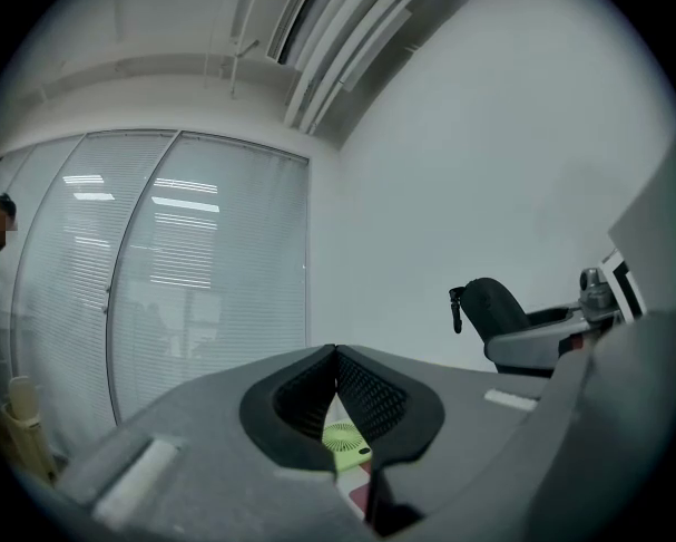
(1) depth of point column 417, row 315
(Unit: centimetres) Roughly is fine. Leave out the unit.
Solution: 63
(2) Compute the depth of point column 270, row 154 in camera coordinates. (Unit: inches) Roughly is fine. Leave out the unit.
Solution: 41
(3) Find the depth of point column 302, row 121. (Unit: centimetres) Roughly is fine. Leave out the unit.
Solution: 117
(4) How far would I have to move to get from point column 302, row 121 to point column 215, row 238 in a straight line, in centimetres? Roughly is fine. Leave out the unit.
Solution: 128
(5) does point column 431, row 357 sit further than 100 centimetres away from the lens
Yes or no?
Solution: No
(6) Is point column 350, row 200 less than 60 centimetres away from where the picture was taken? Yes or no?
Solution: No
